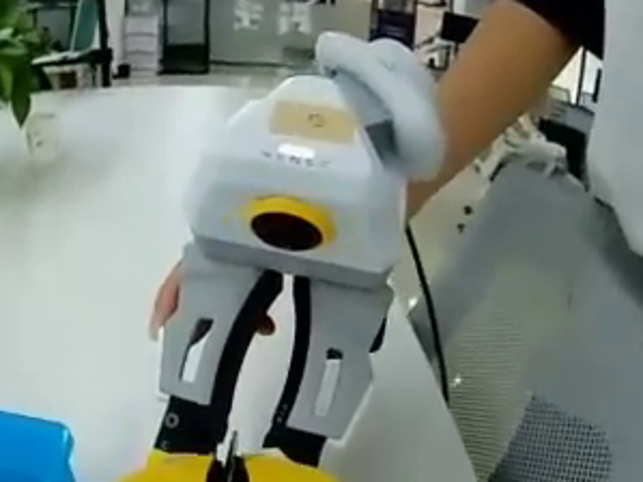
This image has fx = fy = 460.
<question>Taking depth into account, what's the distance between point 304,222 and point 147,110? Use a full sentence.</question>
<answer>The estimated distance from point 147,110 to point 304,222 is 1.166 meters.</answer>
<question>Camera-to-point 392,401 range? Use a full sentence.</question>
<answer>Point 392,401 lies at roughly 0.304 meters from the camera.</answer>
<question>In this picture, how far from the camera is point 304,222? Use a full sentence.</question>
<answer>In camera coordinates, point 304,222 has a depth of 0.138 meters.</answer>
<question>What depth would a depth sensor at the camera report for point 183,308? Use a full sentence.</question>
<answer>The camera is separated from point 183,308 by 0.175 meters.</answer>
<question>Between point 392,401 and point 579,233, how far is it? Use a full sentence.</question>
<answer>Point 579,233 and point 392,401 sit about 0.184 meters from each other.</answer>
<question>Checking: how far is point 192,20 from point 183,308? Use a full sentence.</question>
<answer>Point 192,20 and point 183,308 are 5.947 meters apart.</answer>
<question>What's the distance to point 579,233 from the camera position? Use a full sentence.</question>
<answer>The distance between the lens and point 579,233 is 0.299 meters.</answer>
